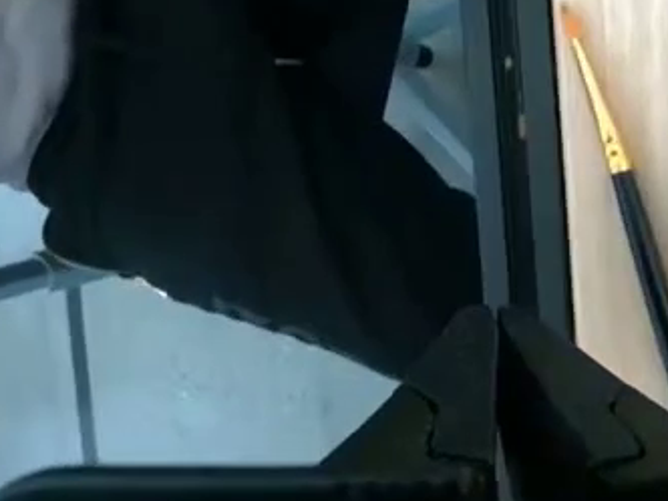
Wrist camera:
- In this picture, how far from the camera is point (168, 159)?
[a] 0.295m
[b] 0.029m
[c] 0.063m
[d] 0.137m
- [a]
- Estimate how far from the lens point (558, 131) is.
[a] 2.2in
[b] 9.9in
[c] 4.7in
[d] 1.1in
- [c]
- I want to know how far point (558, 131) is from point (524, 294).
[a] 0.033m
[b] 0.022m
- [a]
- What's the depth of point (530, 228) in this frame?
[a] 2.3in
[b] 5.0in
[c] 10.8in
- [b]
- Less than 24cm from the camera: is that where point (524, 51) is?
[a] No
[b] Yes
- [b]
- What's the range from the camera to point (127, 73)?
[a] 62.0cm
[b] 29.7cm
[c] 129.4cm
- [b]
